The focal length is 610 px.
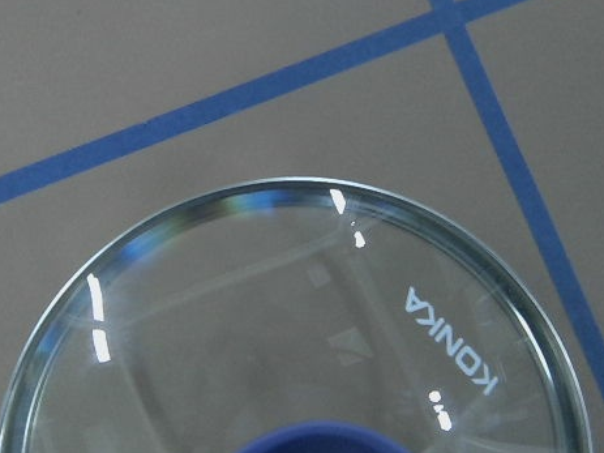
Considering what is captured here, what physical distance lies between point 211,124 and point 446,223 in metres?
0.098

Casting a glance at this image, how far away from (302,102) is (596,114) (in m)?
0.124

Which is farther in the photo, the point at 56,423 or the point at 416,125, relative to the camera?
the point at 416,125

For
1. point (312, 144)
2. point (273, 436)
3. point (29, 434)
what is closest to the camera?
point (273, 436)

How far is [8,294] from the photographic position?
0.744 ft

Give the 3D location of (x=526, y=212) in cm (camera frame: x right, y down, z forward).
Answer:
(9.1, -0.6, 25.2)

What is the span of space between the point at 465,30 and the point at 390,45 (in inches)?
1.26

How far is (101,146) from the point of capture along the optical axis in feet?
0.762

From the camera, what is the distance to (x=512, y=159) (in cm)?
25.2

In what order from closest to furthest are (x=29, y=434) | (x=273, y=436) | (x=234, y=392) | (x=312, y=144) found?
(x=273, y=436) → (x=29, y=434) → (x=234, y=392) → (x=312, y=144)

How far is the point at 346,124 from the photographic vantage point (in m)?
0.244

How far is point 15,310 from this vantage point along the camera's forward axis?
22.7 cm

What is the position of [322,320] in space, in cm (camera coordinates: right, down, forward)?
(0.7, 3.4, 22.1)

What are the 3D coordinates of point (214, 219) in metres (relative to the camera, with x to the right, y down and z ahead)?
(-0.031, -0.002, 0.214)

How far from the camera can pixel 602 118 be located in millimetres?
258

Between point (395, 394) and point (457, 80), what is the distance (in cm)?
12.7

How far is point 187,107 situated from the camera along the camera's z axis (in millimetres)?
237

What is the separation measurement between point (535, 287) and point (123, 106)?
18.0 cm

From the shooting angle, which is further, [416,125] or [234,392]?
[416,125]

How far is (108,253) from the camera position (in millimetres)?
206

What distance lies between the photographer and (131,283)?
209 millimetres

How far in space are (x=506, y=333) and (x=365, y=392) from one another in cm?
5.3
